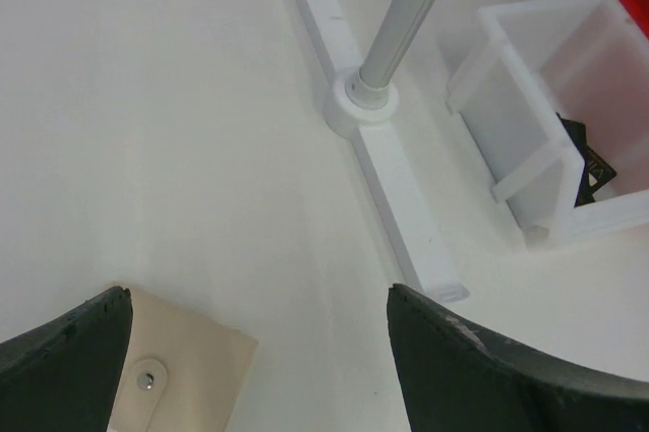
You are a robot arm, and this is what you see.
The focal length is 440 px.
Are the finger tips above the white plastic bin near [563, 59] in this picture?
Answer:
no
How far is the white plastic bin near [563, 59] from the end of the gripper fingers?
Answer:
402 mm
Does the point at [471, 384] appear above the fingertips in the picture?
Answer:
no
